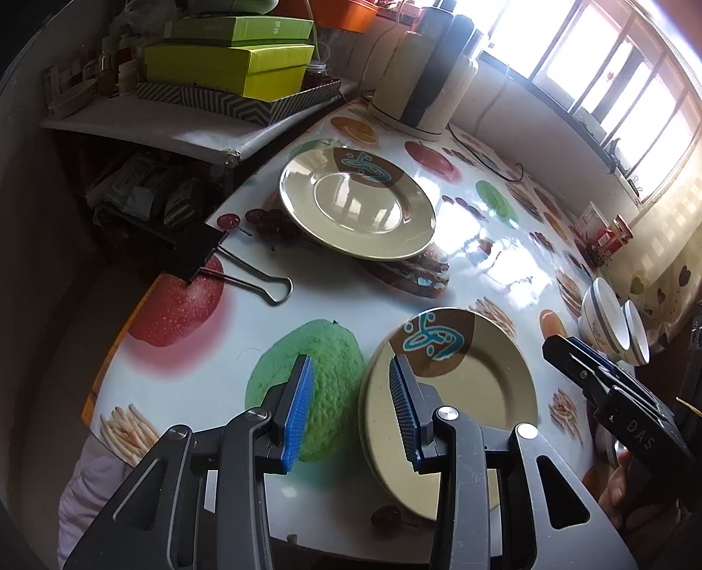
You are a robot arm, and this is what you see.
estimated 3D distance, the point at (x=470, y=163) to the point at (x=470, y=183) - 9.3 centimetres
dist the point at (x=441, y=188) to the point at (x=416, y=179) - 3.7 centimetres
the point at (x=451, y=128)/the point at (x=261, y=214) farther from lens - the point at (x=451, y=128)
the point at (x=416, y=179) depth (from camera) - 30.6 centimetres
